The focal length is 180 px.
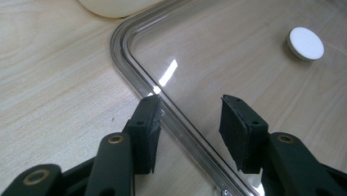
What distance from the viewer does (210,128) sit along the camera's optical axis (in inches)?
4.74

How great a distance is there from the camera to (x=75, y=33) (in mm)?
124

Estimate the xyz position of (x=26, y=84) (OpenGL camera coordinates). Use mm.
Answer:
(-86, 8, -103)

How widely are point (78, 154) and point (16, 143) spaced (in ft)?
0.100

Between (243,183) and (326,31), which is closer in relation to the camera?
(243,183)

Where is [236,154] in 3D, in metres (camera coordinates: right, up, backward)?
(0.028, -0.025, -0.078)

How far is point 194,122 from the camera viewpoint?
0.392 feet

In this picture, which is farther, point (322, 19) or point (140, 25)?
point (322, 19)

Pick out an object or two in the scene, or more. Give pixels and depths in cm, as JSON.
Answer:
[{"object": "disc", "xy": [305, 43], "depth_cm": 17.3}]

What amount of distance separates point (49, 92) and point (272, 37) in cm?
19.6

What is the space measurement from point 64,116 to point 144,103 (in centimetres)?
5.1

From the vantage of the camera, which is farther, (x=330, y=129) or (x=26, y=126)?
(x=330, y=129)

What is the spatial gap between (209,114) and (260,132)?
0.190ft

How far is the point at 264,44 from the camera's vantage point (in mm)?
169

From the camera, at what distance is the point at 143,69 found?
0.411 feet

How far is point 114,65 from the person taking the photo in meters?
0.121

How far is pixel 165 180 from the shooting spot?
0.331ft

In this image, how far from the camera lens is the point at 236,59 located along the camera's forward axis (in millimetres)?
151
